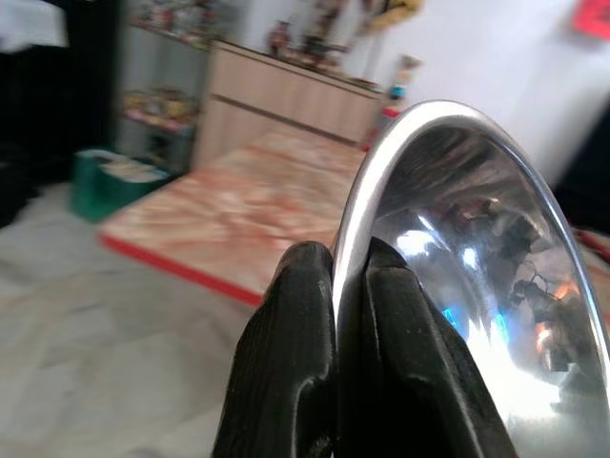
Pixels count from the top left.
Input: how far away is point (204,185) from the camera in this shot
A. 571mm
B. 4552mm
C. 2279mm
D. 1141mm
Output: A
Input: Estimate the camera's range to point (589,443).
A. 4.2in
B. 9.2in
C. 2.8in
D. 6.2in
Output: D
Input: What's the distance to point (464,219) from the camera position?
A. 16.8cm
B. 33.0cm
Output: A
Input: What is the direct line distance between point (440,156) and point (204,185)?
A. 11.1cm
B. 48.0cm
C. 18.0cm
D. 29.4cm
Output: B
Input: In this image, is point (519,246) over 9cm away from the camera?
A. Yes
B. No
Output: A
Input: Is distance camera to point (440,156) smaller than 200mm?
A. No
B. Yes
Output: B
